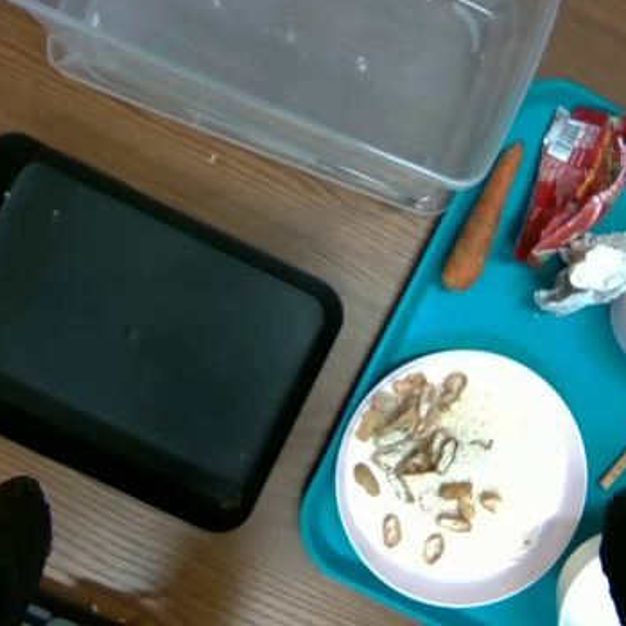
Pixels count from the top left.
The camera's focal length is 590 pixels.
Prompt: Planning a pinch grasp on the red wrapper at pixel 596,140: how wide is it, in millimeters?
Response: The red wrapper at pixel 596,140 has a width of 58 millimeters.

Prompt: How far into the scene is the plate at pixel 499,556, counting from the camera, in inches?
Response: Measured from the camera, the plate at pixel 499,556 is 17.2 inches away.

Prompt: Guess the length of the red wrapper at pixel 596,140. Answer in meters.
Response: The span of the red wrapper at pixel 596,140 along its longest direction is 0.117 meters.

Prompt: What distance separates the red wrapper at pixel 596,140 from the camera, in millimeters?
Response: The red wrapper at pixel 596,140 appears at a camera distance of 437 millimeters.

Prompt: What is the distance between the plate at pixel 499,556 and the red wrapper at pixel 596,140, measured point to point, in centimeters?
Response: Measured point to point, the plate at pixel 499,556 and the red wrapper at pixel 596,140 are 32.2 centimeters apart.

